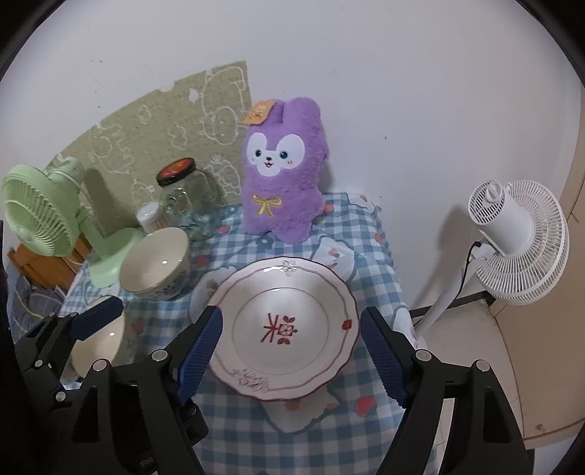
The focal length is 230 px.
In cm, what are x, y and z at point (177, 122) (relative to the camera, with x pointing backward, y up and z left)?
(-31.4, 22.9, 20.2)

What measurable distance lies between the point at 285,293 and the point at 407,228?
399 mm

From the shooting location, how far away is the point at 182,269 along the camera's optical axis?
0.889 feet

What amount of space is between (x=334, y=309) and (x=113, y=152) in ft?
1.66

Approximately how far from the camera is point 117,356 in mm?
180

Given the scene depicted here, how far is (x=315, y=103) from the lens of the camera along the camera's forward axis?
0.28 m

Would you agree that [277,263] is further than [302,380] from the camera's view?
Yes

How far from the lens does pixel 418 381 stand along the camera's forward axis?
2.40 inches

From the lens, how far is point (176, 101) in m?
0.29

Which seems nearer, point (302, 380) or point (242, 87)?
point (302, 380)

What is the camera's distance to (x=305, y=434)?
0.17 m

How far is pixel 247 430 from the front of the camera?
0.18 m

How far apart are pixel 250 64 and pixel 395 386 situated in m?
0.41

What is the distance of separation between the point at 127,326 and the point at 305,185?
305 millimetres

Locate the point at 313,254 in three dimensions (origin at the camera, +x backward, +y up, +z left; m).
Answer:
(-0.331, -0.005, -0.033)

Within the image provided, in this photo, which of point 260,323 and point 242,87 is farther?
point 242,87

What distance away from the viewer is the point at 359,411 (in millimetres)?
180

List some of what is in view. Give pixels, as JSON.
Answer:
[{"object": "white floor fan", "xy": [519, 241]}]
